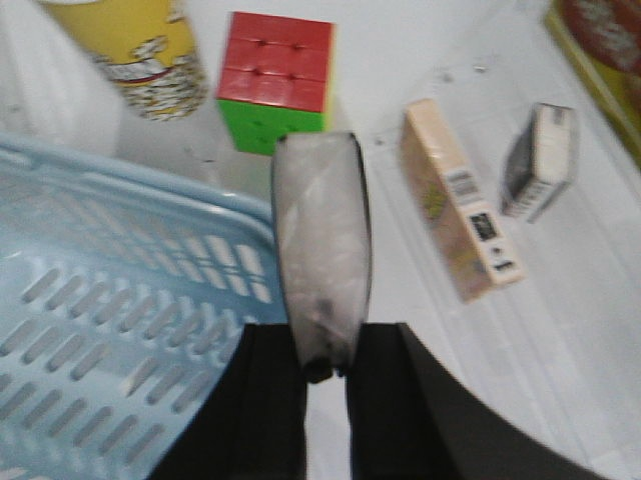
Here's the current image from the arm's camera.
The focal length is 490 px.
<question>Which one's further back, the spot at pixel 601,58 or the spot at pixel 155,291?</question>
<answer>the spot at pixel 155,291</answer>
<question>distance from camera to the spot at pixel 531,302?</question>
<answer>432 mm</answer>
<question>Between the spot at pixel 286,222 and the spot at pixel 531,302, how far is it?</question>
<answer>392 mm</answer>
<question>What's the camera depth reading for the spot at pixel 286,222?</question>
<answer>97 mm</answer>
